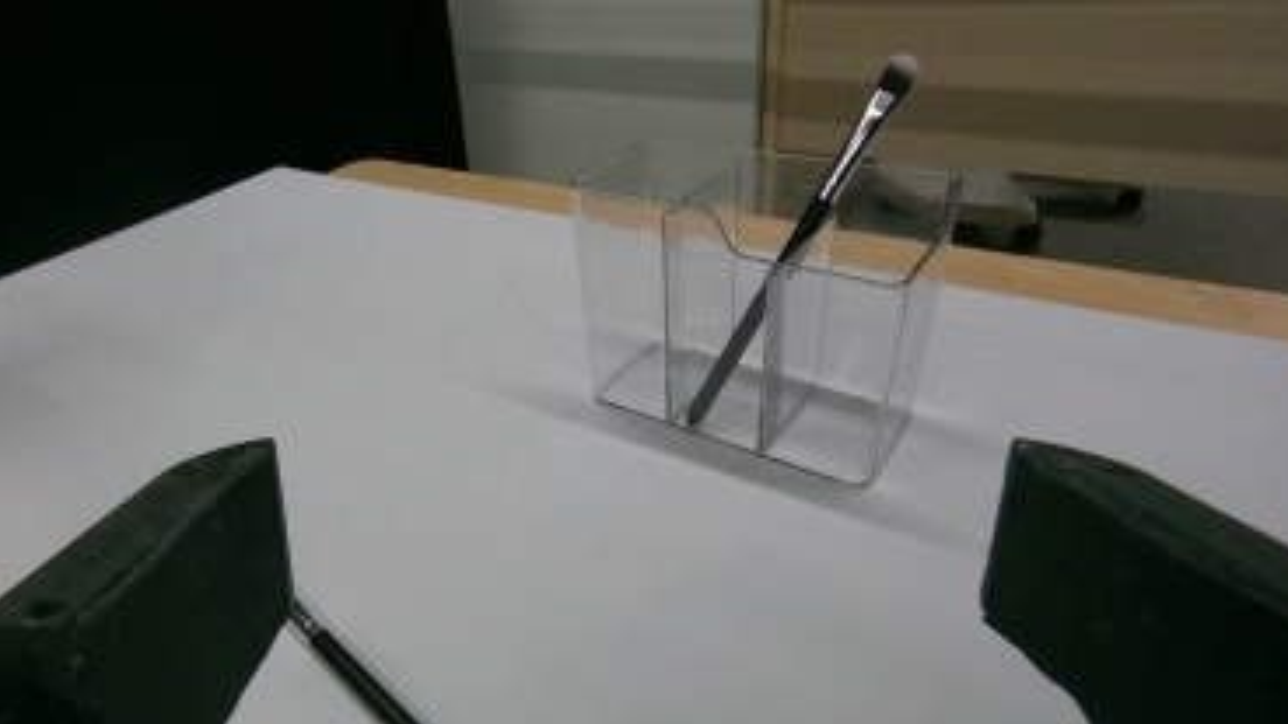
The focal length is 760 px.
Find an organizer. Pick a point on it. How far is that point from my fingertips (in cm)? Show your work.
Where the fingertips would meet: at (625, 477), depth ≈ 11.2 cm
Organizer: at (687, 208), depth ≈ 25.9 cm
Forward = object depth - fingertip depth = 25.9 - 11.2 = 14.7 cm
Right of the fingertips ≈ 3.3 cm
Down from the fingertips ≈ -8.1 cm
Straight-line distance = sqrt(forward^2 + right^2 + down^2) = sqrt(14.7^2 + 3.3^2 + (-8.1)^2) = 17.1 cm
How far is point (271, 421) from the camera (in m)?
0.358
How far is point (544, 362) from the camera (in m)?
0.377
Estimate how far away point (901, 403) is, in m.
0.278
